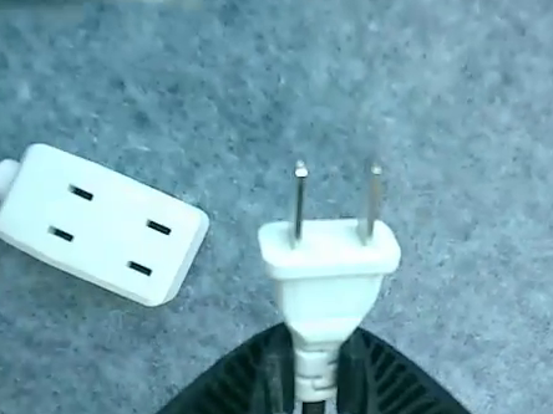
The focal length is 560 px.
### The outlet block @ (100, 224): how wide?
Probably around 0.029 meters.

### How far does the camera sit from the outlet block @ (100, 224)?
It's 0.148 meters away.

### Estimate the physical length of the outlet block @ (100, 224) from the picture.
close to 0.051 meters

